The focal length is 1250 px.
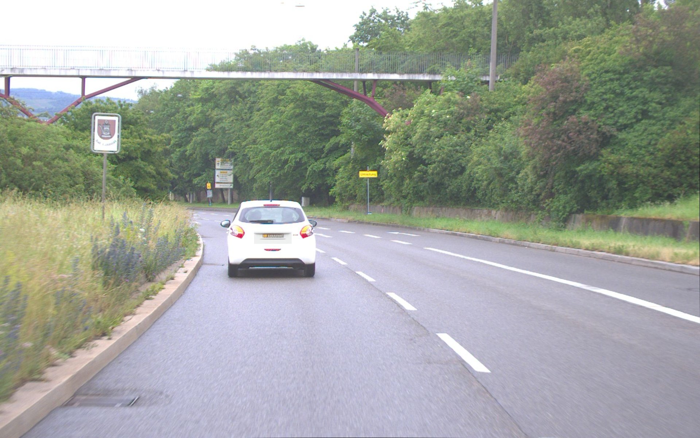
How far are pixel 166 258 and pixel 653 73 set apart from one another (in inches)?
958

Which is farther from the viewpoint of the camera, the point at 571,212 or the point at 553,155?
the point at 571,212

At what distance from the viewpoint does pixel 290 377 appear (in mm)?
10904

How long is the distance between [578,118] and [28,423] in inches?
1345

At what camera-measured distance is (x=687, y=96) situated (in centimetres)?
3926

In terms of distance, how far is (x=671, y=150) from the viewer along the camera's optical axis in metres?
37.5

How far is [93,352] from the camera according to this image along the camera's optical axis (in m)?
11.2

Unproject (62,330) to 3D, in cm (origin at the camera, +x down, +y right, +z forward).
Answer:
(90, -224, 979)

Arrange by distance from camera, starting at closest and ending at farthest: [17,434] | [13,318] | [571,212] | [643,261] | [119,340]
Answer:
[17,434] → [13,318] → [119,340] → [643,261] → [571,212]

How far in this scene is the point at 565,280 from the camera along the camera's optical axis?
77.2 ft

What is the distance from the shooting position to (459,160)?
54.5 meters

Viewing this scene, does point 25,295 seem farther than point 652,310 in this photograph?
No

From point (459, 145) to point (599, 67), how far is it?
788 centimetres

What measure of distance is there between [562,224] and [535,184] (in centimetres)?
384

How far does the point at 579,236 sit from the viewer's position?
36.3 m

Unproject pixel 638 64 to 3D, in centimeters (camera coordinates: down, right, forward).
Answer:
(-470, 918, 3950)

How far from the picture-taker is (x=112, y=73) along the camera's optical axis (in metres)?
66.3

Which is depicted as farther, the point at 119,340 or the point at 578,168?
the point at 578,168

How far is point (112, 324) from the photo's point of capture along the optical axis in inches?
486

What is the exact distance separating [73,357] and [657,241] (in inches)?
959

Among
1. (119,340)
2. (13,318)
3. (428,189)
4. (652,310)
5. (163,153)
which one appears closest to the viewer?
(13,318)

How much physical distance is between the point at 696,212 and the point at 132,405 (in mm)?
25522

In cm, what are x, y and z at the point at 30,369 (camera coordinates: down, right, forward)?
(107, -220, 868)
